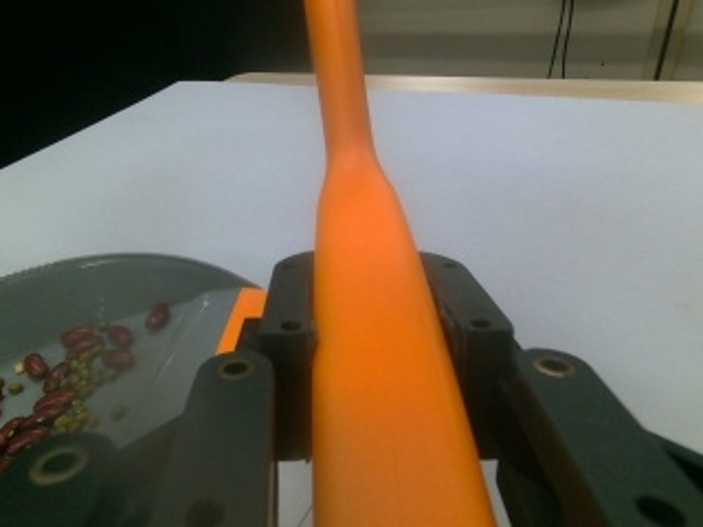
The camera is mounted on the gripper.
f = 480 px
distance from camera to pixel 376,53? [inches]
Approx. 59.5 in.
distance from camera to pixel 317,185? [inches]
Approx. 11.7 in.
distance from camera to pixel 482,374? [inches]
Approx. 3.2 in.
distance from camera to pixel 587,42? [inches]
Approx. 48.8 in.
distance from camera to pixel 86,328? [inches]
Approx. 8.2 in.
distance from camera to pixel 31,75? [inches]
Approx. 31.5 in.
